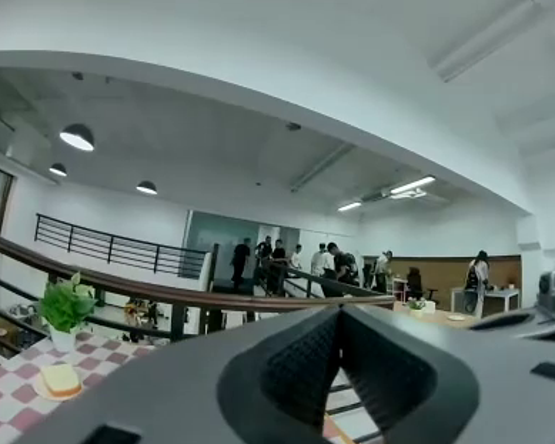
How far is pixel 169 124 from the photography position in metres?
4.232

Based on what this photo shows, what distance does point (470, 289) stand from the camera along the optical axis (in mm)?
2713

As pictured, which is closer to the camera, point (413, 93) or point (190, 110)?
point (413, 93)

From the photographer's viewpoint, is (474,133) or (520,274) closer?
(474,133)

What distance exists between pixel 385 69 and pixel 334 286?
2199mm

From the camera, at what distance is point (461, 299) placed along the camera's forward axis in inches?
118.66

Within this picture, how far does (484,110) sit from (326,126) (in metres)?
2.816

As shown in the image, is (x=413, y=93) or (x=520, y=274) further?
(x=520, y=274)

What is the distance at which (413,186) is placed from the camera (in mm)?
3757

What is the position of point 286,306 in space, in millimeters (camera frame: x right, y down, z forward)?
(34, 457, 1157)

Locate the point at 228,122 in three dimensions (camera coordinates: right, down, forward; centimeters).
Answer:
(-97.2, -183.7, 387.7)

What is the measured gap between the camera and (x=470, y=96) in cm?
183.8

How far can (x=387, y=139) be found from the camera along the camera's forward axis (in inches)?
54.79

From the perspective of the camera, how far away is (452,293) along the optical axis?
326.8 centimetres

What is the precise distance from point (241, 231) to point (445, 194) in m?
5.590

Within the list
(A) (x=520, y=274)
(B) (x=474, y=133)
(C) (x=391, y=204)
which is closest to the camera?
(B) (x=474, y=133)

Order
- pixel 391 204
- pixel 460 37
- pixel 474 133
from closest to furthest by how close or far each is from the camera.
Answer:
pixel 460 37, pixel 474 133, pixel 391 204

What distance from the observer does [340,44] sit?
142.5 centimetres

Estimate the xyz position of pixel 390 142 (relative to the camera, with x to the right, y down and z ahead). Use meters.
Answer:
(0.833, -0.608, 1.397)

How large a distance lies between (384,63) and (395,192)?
10.559 ft

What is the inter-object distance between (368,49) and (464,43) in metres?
1.129

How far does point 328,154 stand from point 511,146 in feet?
11.844

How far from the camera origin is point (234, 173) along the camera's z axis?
6.077 meters
